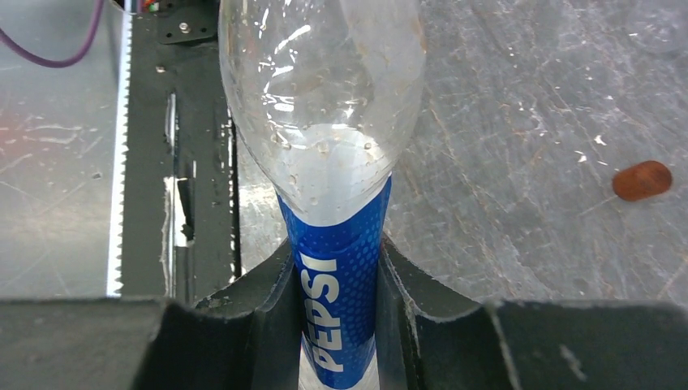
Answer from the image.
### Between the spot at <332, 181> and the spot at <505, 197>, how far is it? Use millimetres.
approx. 282 millimetres

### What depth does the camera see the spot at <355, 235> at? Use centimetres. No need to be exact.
approx. 9 centimetres

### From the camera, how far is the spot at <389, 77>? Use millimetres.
approx. 83 millimetres

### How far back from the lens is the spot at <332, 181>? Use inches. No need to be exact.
approx. 3 inches

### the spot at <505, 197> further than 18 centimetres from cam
yes

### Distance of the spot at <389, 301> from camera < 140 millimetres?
yes

